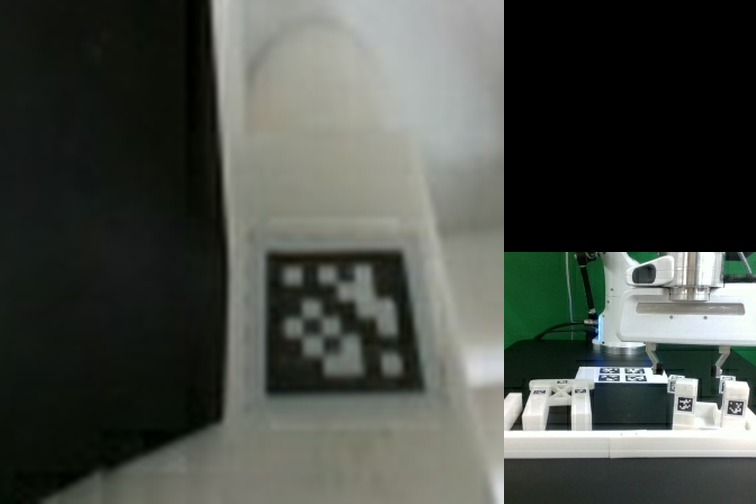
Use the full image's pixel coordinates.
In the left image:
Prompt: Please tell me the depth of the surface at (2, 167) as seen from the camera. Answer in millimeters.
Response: Depth: 178 mm.

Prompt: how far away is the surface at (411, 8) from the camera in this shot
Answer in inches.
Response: That's 6.5 in.

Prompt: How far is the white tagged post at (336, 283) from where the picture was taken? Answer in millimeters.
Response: The white tagged post at (336, 283) sits about 119 mm away.

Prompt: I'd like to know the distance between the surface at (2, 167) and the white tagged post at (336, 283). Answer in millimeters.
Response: It comes to 88 mm.

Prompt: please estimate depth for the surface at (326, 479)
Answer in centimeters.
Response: Roughly 10.1 cm.

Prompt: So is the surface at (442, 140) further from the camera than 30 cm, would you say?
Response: no

